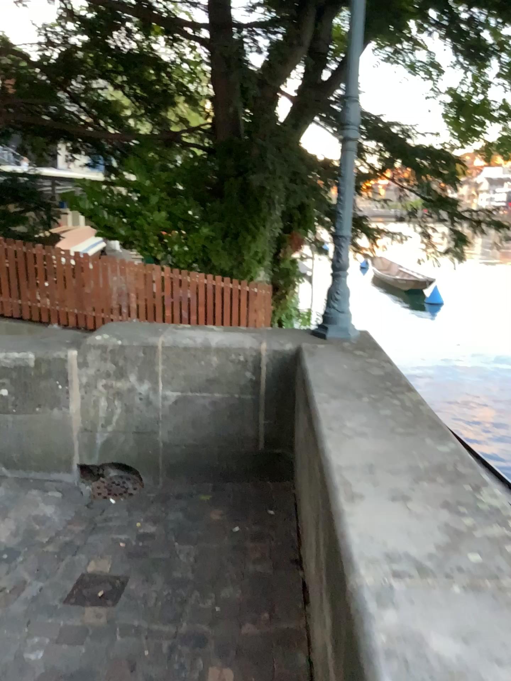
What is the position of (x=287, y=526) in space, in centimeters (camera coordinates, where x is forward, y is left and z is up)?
(265, -15, -91)

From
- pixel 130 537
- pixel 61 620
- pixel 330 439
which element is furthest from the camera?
pixel 130 537

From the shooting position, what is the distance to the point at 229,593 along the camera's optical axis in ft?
7.13

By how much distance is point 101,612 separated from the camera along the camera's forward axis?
2.05 m

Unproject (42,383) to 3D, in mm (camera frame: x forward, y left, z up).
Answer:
(3061, 1144, -271)

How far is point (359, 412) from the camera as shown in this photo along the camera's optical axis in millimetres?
2004

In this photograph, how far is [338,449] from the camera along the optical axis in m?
1.69

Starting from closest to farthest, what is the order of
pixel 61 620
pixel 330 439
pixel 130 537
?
pixel 330 439, pixel 61 620, pixel 130 537

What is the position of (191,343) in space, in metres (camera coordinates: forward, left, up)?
(3.02, 0.33, -0.05)

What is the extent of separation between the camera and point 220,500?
2.92 m

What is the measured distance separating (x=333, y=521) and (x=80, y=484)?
2.08 meters

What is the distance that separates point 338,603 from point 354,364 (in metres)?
1.49

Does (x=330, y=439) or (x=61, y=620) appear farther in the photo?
(x=61, y=620)

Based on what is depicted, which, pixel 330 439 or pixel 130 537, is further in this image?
pixel 130 537

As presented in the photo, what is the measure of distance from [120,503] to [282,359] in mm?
1109

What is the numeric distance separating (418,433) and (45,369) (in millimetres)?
2069

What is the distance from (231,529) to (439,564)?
1.63 meters

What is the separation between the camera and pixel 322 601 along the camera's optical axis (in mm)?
1981

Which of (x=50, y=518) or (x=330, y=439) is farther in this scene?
(x=50, y=518)

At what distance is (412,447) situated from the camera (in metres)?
1.70

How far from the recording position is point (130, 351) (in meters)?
3.03

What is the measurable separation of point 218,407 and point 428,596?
208cm

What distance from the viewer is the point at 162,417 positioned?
3076 mm
